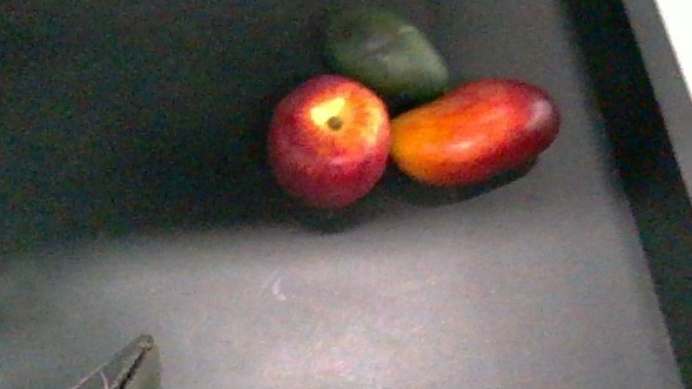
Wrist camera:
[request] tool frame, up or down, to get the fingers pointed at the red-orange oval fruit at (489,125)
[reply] down
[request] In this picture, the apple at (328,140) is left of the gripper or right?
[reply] left
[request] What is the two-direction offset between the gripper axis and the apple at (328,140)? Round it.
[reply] 4 centimetres left; 9 centimetres down
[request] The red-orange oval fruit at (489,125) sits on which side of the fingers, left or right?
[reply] right
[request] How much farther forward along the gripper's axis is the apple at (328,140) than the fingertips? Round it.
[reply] ~29 centimetres
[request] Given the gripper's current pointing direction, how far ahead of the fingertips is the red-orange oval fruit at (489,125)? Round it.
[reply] ~32 centimetres
